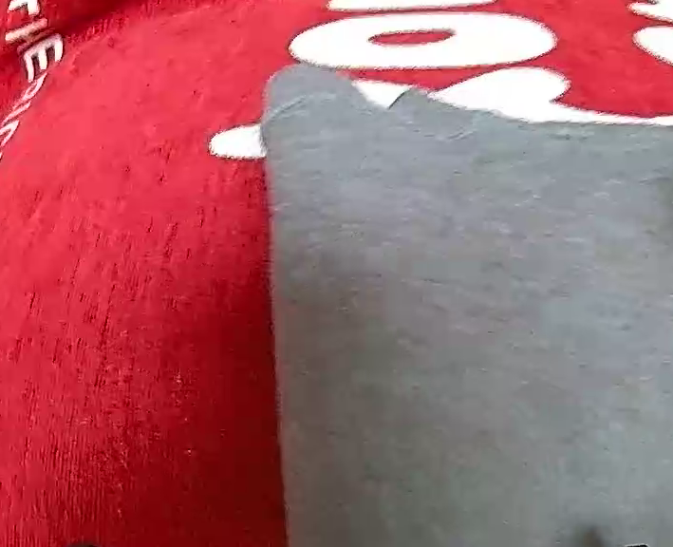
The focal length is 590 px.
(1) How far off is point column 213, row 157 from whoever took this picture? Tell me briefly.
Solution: The camera is 24.3 centimeters from point column 213, row 157.
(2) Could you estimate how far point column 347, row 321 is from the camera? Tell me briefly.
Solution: 13.8 centimeters, roughly.
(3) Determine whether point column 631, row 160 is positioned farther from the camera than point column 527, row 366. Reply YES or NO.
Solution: YES.
